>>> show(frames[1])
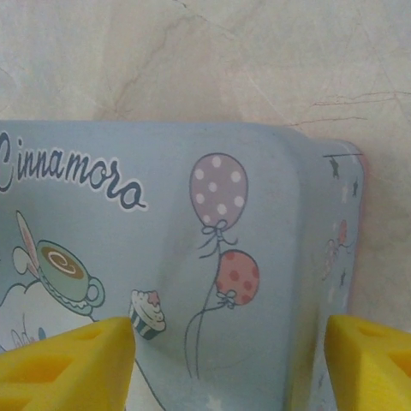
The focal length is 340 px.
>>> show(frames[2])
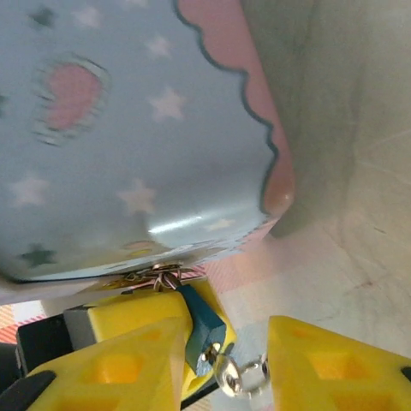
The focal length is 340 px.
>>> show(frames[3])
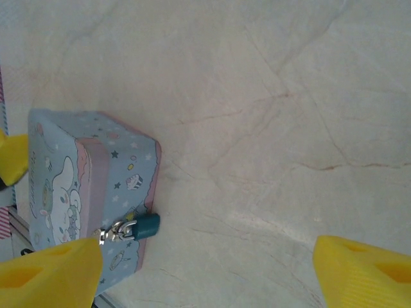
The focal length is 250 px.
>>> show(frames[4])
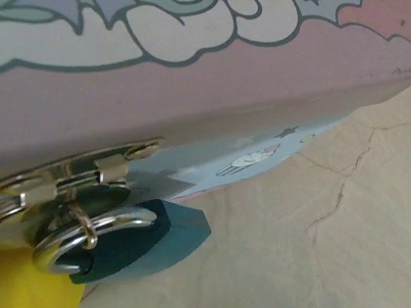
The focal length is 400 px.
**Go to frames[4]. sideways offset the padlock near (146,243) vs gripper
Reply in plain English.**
In the left-right direction, the padlock near (146,243) is displaced from the claw by 2.4cm to the left.

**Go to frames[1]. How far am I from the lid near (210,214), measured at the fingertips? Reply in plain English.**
The gap from the gripper tips to the lid near (210,214) is around 3.7cm.

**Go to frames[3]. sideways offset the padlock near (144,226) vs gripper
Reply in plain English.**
The lateral offset of the padlock near (144,226) from the gripper fingertips is 5.9cm to the left.

